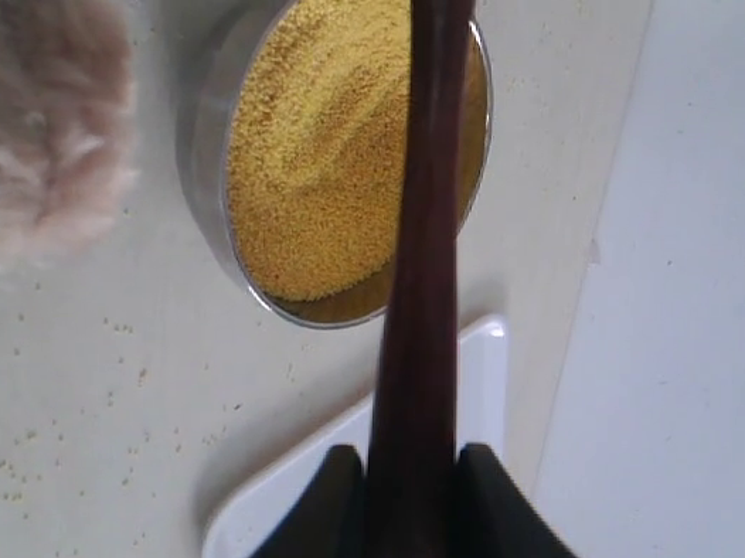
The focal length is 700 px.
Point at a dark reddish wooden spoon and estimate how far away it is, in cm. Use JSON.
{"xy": [412, 425], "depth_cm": 10.6}
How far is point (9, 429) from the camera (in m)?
0.270
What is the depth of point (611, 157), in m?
0.547
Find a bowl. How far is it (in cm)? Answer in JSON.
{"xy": [227, 53], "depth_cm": 21.9}
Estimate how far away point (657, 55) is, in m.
0.503
